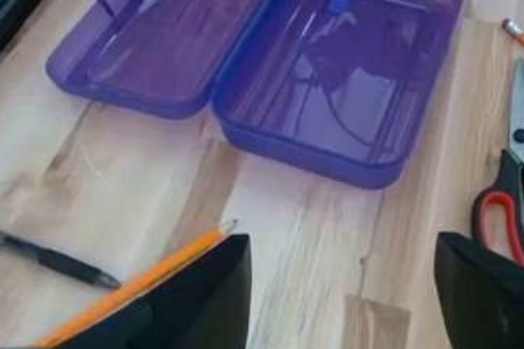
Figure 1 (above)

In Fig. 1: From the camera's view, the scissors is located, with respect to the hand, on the right.
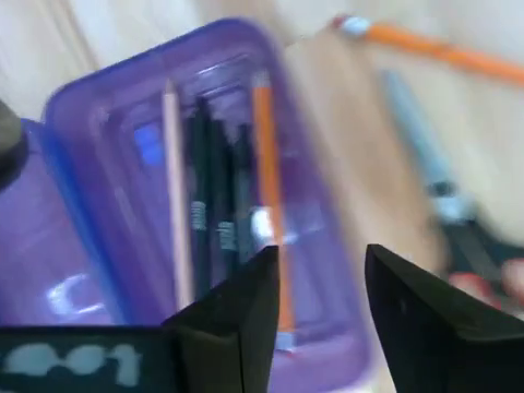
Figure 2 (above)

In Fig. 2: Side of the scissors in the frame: right.
